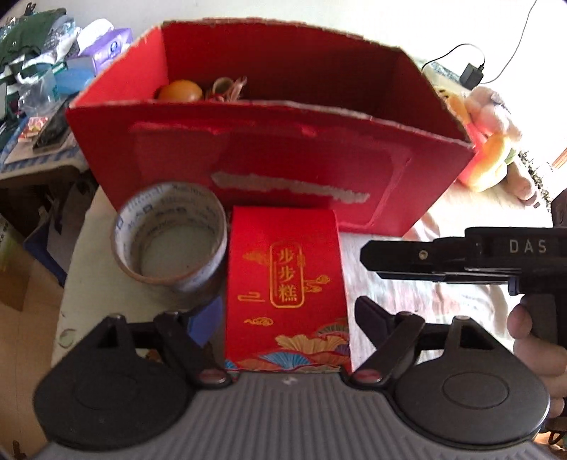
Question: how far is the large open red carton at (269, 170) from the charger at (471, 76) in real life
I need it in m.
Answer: 0.638

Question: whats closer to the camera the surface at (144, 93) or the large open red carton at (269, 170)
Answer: large open red carton at (269, 170)

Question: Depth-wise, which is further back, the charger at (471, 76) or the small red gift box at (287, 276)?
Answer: charger

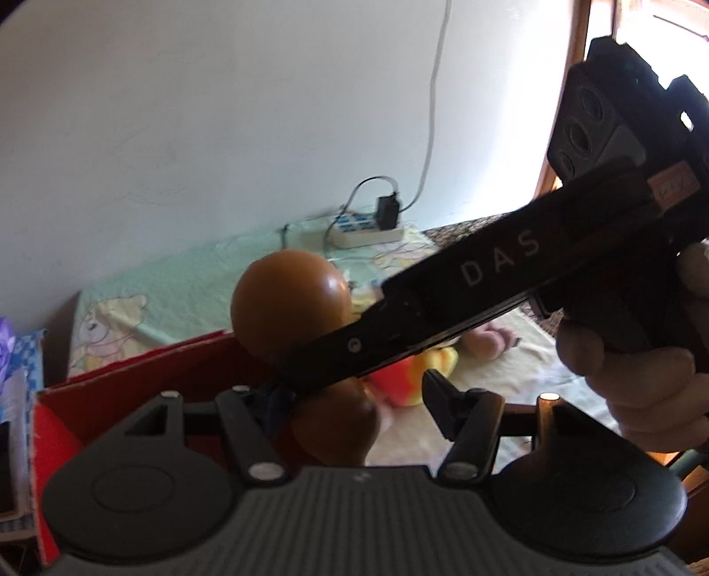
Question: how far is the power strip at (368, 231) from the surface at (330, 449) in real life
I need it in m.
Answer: 0.611

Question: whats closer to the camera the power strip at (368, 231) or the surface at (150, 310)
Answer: surface at (150, 310)

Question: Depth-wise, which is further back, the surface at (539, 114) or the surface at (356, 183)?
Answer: surface at (539, 114)

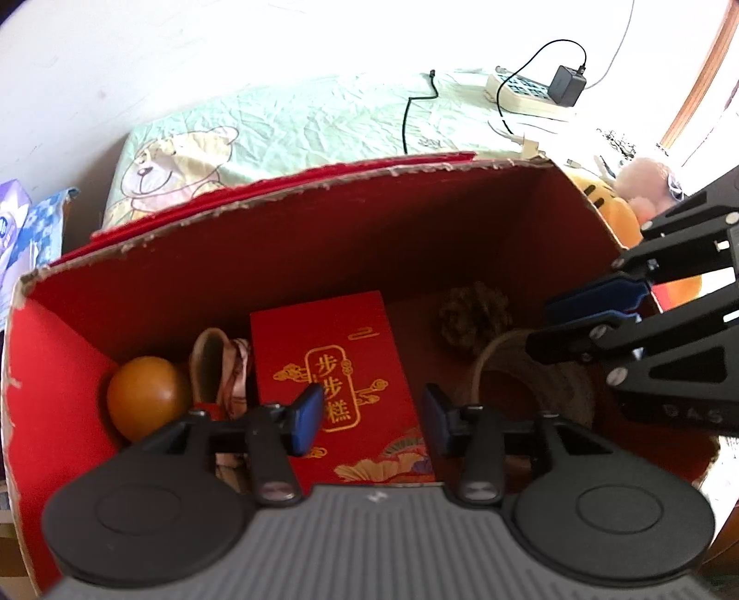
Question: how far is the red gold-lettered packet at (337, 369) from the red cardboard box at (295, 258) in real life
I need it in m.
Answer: 0.063

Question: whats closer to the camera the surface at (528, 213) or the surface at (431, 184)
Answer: surface at (431, 184)

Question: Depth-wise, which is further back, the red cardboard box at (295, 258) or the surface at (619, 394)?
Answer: red cardboard box at (295, 258)

